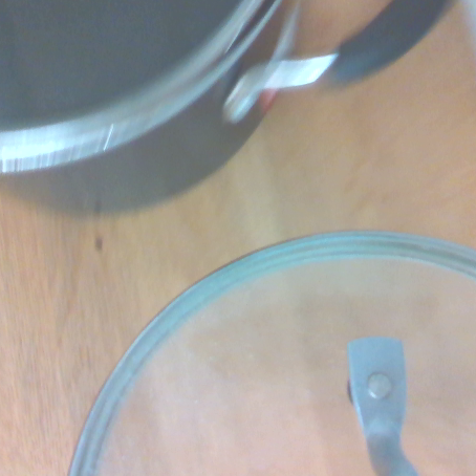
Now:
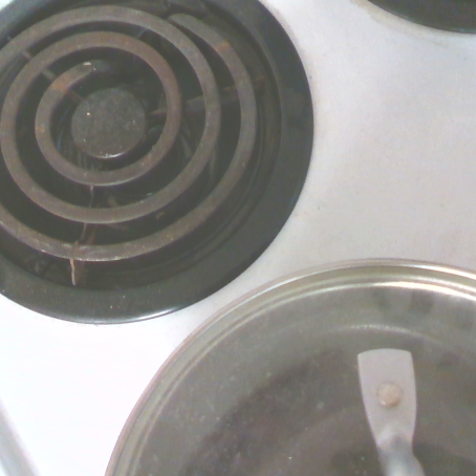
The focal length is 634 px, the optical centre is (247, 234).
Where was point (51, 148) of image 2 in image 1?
out of view
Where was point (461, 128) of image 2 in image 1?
out of view
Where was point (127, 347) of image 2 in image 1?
out of view
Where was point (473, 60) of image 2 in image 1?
out of view
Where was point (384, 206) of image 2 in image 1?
out of view
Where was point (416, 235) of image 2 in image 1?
out of view
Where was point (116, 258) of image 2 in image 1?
out of view
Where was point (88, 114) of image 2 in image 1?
out of view
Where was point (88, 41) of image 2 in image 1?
out of view
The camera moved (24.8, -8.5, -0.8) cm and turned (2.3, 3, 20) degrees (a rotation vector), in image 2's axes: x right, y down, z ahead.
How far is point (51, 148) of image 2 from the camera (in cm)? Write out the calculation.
In image 1: out of view, so can't triangulate
Depth by eye ≈ 29.8 cm
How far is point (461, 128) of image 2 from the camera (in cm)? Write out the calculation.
In image 1: out of view, so can't triangulate
Depth by eye ≈ 29.3 cm
